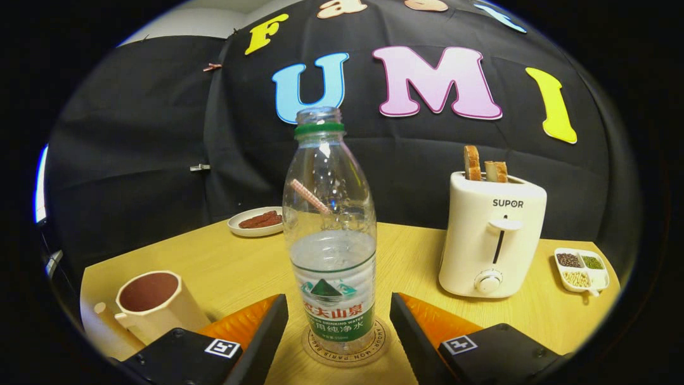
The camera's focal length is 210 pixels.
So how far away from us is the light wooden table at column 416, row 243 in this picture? about 14.7 in
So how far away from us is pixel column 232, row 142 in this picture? about 33.6 in
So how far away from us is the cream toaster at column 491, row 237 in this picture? about 6.8 in
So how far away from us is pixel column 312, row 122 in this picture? about 4.1 in
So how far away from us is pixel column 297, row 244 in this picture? about 4.1 in
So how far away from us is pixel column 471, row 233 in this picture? about 7.3 in
